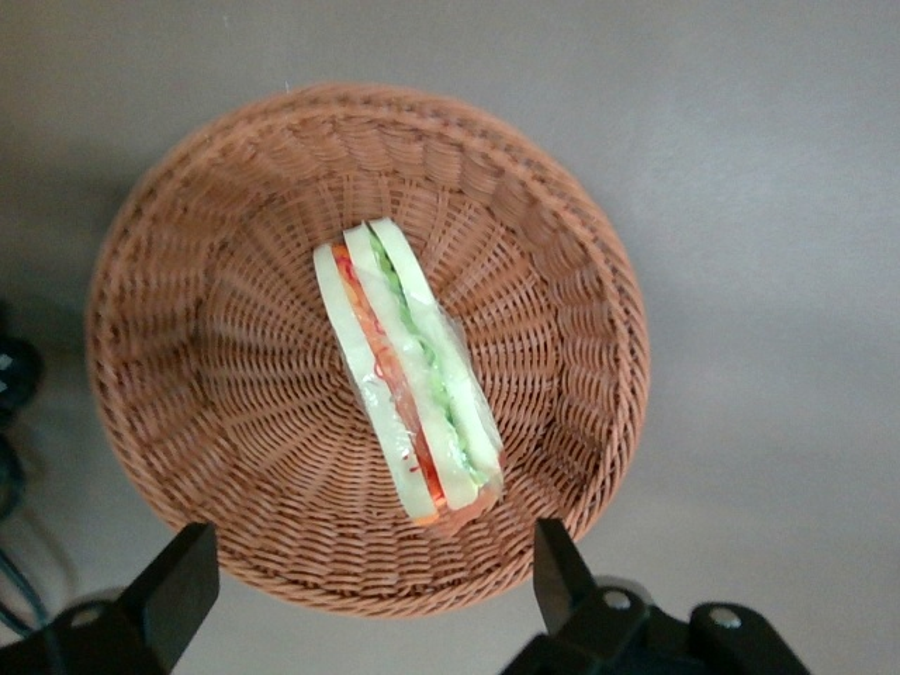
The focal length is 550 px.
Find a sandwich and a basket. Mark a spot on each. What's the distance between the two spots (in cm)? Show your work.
Sandwich: pixel (408, 381), depth ~ 23.7 cm
Basket: pixel (213, 352), depth ~ 32.6 cm
Difference in the image plane ~ 12.5 cm
Depth difference = 32.6 - 23.7 = 8.9 cm
Total distance = sqrt(difference in the image plane**2 + depth difference**2) = sqrt(12.5**2 + 8.9**2) = 15.3 cm
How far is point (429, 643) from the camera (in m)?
0.404
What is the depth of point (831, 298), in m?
0.324
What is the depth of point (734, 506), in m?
0.365
